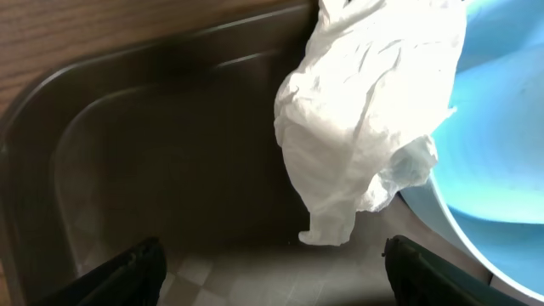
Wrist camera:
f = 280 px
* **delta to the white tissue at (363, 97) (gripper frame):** 3 centimetres to the right, 5 centimetres up, 2 centimetres forward
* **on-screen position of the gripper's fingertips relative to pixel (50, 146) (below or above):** below
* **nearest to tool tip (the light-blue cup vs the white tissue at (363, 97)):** the white tissue
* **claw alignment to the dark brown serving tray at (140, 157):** 6 centimetres to the left, 2 centimetres up
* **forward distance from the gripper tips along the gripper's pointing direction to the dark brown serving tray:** 4 centimetres
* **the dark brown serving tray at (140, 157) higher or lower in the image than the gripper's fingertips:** higher
